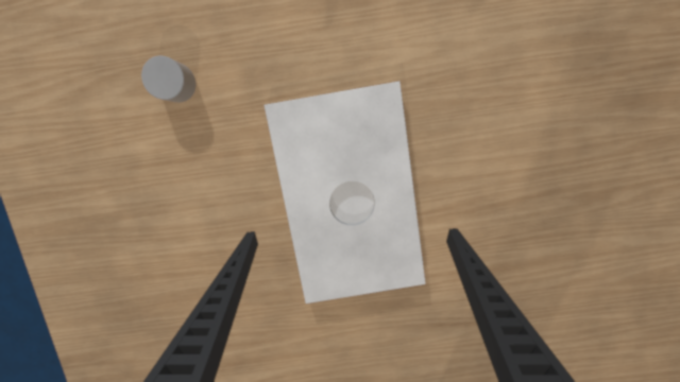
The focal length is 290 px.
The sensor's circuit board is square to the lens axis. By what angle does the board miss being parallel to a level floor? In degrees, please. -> 10 deg
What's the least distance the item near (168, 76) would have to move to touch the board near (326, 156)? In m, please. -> 0.061 meters
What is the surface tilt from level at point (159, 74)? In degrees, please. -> 0 deg
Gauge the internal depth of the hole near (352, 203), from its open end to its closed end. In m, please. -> 0.007 meters
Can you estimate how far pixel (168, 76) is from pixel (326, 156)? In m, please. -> 0.136 meters
